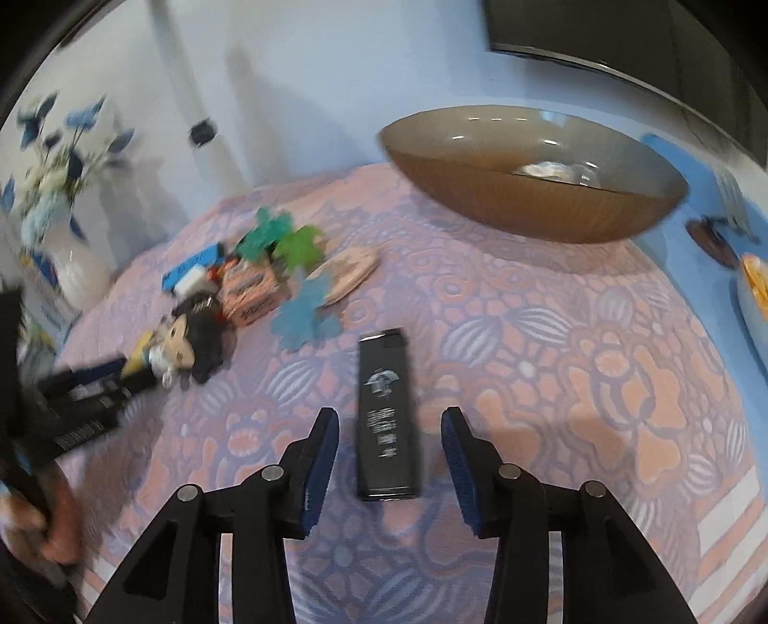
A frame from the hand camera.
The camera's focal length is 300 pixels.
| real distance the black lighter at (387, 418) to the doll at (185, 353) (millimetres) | 128 |
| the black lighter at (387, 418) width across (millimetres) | 25 |
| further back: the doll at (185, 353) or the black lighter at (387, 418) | doll |
